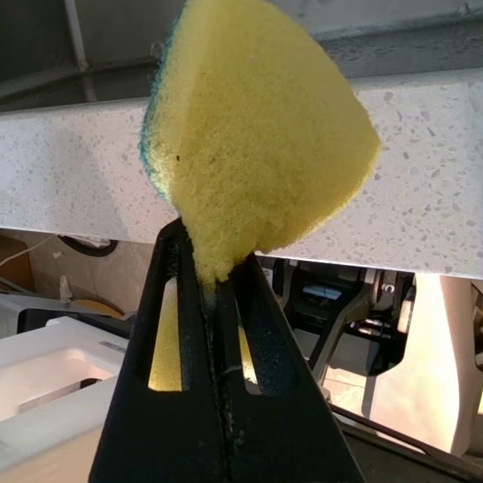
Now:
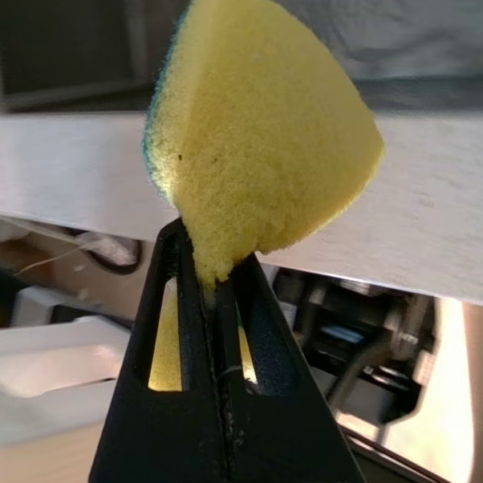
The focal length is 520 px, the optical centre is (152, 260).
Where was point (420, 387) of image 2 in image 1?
[404, 335]
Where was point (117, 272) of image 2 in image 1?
[95, 254]
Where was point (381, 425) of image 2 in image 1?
[370, 376]
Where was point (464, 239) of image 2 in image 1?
[418, 209]
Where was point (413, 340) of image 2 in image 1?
[391, 289]
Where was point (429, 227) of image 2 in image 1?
[381, 200]
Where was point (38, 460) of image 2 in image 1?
out of view
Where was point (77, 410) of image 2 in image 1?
[46, 428]
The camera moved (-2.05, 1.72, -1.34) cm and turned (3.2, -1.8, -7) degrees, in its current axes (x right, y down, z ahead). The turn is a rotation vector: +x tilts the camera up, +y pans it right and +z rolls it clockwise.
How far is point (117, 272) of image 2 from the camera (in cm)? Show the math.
Same point in image 1: (95, 254)
Lens distortion: small
Corrected for the turn = (95, 254) rotated by (-3.2, 1.8, 7) degrees = (111, 277)
Parallax in x = 111 - 117 = -6 px, too small to triangulate
Estimated depth ≈ 173.0 cm
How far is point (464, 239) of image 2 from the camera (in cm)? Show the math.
Same point in image 1: (418, 209)
Lens distortion: small
Corrected for the turn = (418, 209) rotated by (-3.2, 1.8, 7) degrees = (441, 272)
Parallax in y = 272 - 239 = 33 px
Pixels from centre = 272 - 260 = 12 px
Depth = (focal length × move down - pixels from centre × move ahead) / parallax = (520 × 1.72 - 12 × (-1.34)) / 33 = (894.4 - (-16.08)) / 33 = 910.48 / 33 = 27.6 cm
